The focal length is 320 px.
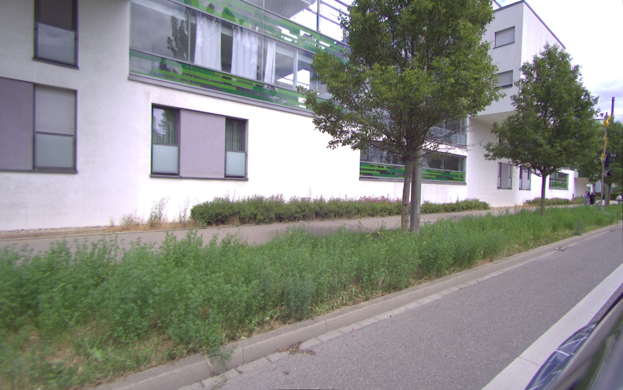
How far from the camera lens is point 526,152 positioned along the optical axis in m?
15.0

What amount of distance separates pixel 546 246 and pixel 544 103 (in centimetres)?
843

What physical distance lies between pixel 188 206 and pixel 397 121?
7.71m

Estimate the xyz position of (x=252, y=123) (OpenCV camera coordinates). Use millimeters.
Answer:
(-2157, -2580, 12783)

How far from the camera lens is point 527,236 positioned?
8.96m

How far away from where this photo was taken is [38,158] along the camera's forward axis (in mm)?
8752

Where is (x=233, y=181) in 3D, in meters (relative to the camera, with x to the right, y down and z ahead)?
(-2.85, -0.36, 12.34)

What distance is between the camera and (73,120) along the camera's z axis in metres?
9.34

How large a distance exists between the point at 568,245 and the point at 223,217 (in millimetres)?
10586

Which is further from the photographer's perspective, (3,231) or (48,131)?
(48,131)

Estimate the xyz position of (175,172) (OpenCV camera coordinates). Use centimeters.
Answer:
(-450, -64, 1101)

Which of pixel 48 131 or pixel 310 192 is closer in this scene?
pixel 48 131

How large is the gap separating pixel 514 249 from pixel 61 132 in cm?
1247

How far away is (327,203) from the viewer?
531 inches

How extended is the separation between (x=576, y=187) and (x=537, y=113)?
42971 mm

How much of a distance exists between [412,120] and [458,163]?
2195 centimetres

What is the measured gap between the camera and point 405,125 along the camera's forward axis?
24.6 feet

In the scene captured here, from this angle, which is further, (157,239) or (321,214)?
(321,214)

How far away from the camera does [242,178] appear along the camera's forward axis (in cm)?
1252

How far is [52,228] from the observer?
29.1 ft

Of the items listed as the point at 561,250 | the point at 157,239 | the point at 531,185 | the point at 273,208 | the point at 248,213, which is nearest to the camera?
the point at 157,239

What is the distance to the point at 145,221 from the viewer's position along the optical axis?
1041 centimetres

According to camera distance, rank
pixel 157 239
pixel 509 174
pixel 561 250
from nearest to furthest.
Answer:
pixel 157 239 → pixel 561 250 → pixel 509 174
